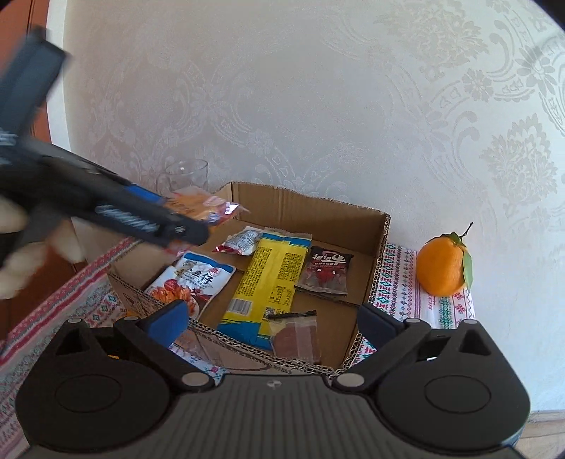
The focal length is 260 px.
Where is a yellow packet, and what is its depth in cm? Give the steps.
Pixel: (265, 289)
Endpoints: (244, 273), (292, 296)
Span in pixels = sqrt((292 - 244)**2 + (296 - 273)**2) = 53 px
Actual span ~ 6.2 cm
Distance from the camera = focal length * actual span / span in pixels = 260 * 6.2 / 53 = 30.4 cm
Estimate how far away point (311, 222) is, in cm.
38.7
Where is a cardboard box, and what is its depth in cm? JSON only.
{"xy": [356, 230], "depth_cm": 36.1}
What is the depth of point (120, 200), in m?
0.104
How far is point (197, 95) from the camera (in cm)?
40.9
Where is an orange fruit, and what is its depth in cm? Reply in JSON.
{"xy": [444, 270], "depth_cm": 28.2}
